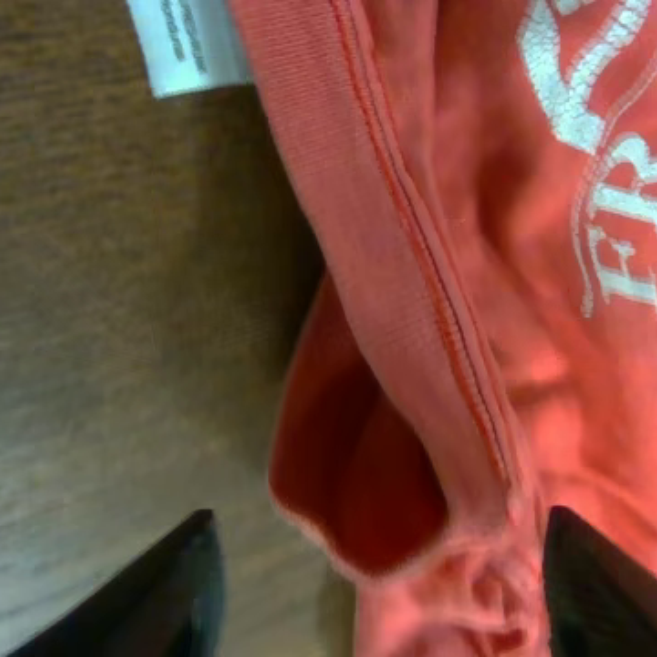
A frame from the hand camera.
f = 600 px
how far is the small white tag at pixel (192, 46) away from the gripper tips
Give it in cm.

approx. 8.6 cm

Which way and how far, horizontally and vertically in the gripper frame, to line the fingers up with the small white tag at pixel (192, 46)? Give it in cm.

3.1 cm left / 7.1 cm up

